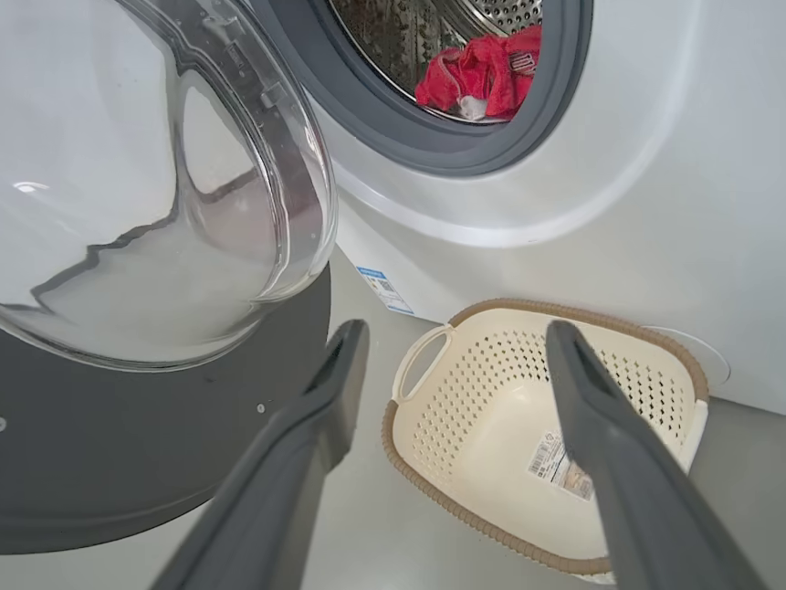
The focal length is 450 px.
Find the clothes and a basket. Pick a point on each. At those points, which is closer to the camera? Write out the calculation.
Clothes: pixel (488, 68), depth ≈ 46.2 cm
Basket: pixel (444, 498), depth ≈ 41.4 cm
Compare the depths: 41.4 < 46.2
Closer to the camera: basket
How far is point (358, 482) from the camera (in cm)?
64.9
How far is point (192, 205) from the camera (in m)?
0.269
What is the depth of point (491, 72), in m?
0.454
